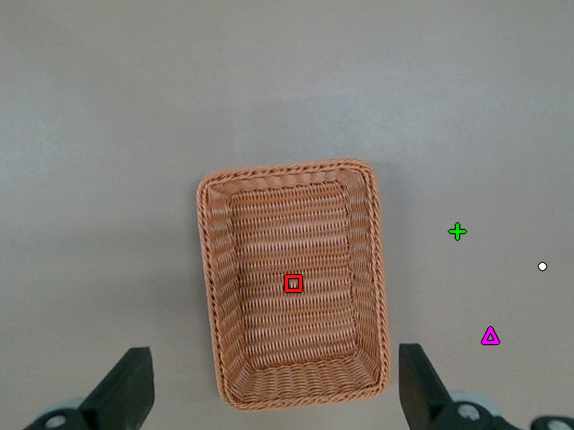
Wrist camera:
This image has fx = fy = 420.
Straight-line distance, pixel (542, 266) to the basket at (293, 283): 382 mm.
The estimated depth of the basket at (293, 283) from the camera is 637 mm.
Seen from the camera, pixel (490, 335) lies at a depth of 640 mm.
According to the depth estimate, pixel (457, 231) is 622 mm from the camera.
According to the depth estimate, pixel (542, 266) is 625 mm from the camera.
